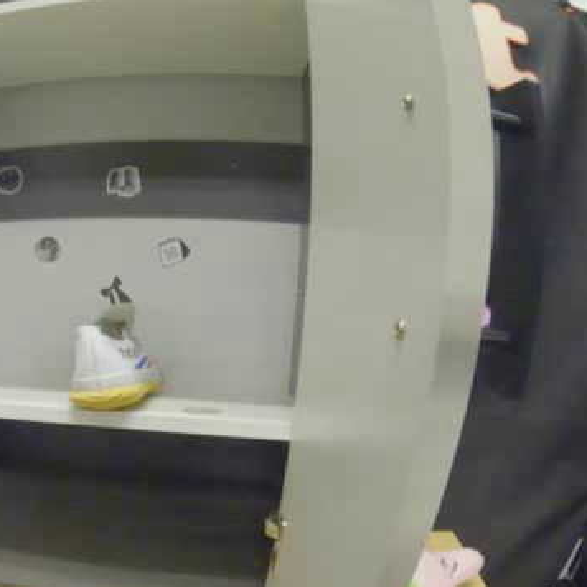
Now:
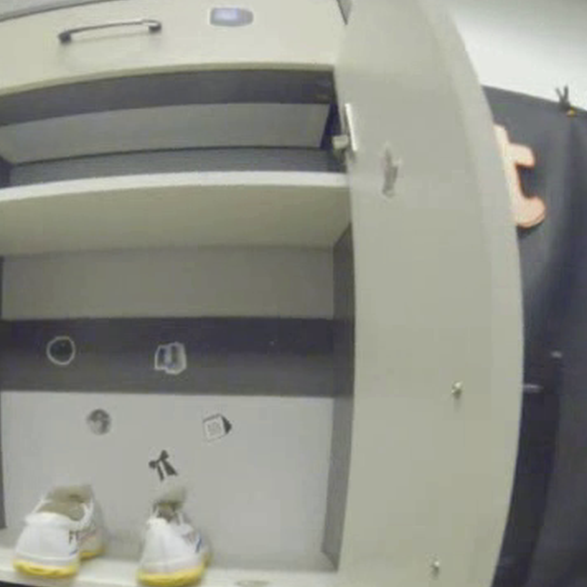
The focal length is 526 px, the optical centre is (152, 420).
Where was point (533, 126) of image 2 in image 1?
[528, 13]
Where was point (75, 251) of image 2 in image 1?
[23, 86]
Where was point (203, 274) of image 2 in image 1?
[158, 102]
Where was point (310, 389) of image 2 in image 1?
[273, 214]
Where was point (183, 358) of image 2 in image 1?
[137, 181]
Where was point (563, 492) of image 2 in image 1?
[549, 365]
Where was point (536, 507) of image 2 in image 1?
[521, 377]
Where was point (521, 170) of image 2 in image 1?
[513, 45]
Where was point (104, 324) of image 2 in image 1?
[52, 154]
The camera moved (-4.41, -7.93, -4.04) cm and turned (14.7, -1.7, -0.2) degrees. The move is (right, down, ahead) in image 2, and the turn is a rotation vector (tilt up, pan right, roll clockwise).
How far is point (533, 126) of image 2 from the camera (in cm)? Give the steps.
In image 1: (528, 13)
Lens distortion: too large to triangulate
Depth: about 76.3 cm
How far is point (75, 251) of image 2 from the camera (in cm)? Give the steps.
In image 1: (23, 86)
Lens distortion: too large to triangulate
Depth: about 73.3 cm
